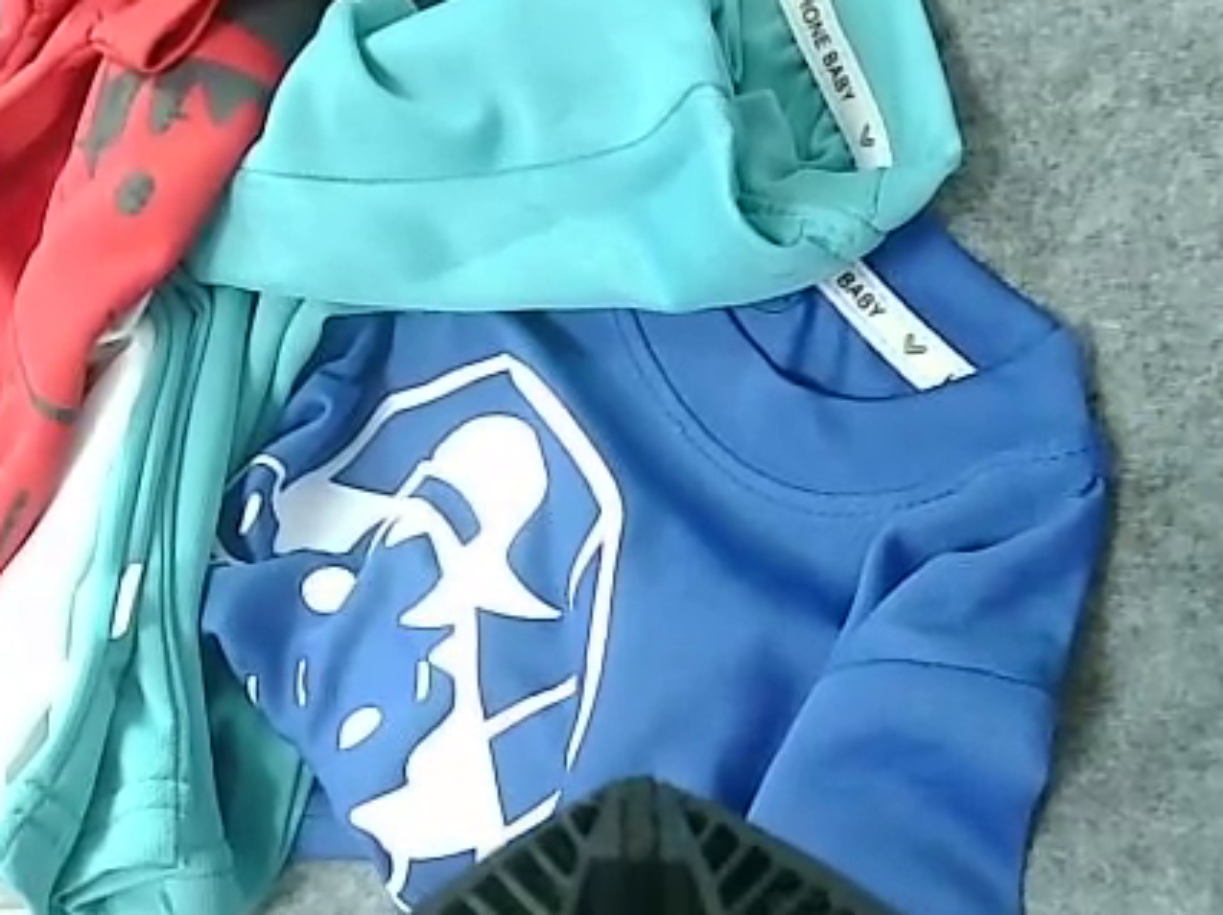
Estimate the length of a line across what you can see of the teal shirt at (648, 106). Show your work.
Physical size ≈ 14.0 cm
Edges: (274, 106), (951, 106)
Size in the image = 951 - 274 = 677 px
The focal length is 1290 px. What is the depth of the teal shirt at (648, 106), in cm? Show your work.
Distance = focal length · physical size / size in the image = 1290 · 14.0 / 677 = 26.7 cm
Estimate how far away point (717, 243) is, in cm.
23.7
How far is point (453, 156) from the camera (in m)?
0.27
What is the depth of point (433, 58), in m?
0.26
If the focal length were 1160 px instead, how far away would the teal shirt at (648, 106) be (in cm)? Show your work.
Distance = focal length · physical size / size in the image = 1160 · 14.0 / 677 = 24.0 cm
